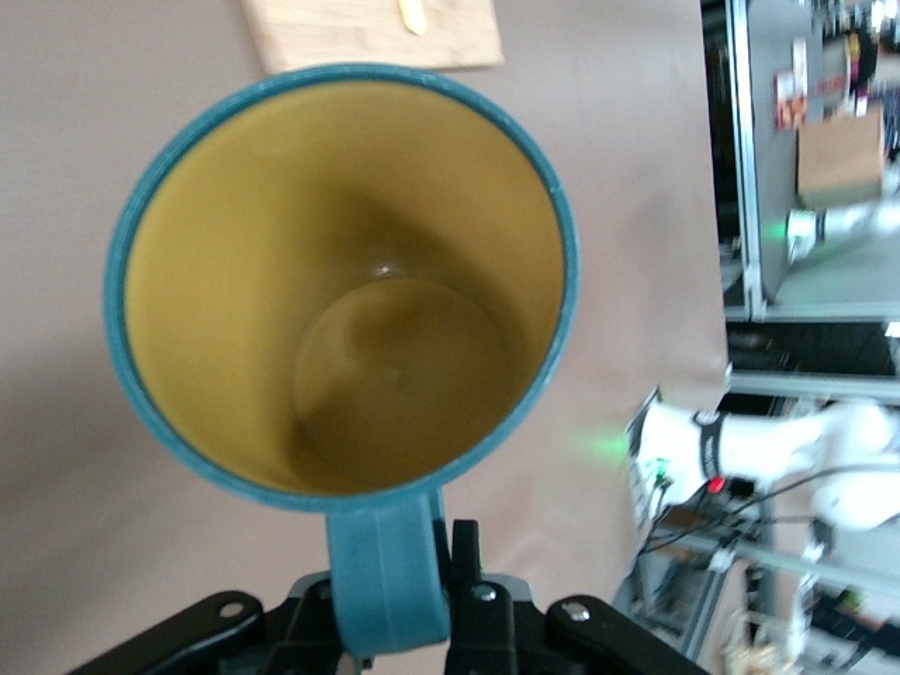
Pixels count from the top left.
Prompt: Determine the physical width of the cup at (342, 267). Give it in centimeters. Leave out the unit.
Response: 7.3

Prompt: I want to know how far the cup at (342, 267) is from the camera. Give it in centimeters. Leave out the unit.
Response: 14.8

